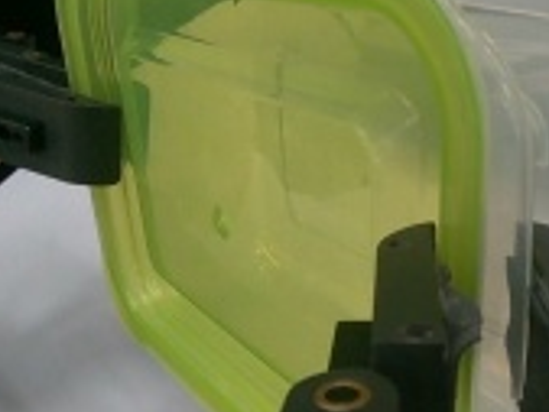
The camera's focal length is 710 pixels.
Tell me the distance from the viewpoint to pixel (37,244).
around 46.4 centimeters
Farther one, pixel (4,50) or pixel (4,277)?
pixel (4,277)
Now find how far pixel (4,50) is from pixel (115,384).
around 16.6 centimeters
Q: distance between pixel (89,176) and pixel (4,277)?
around 28.0 centimeters
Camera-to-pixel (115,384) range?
around 34.1 centimeters
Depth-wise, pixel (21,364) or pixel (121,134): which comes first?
pixel (121,134)
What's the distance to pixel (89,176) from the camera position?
around 20.5 centimeters
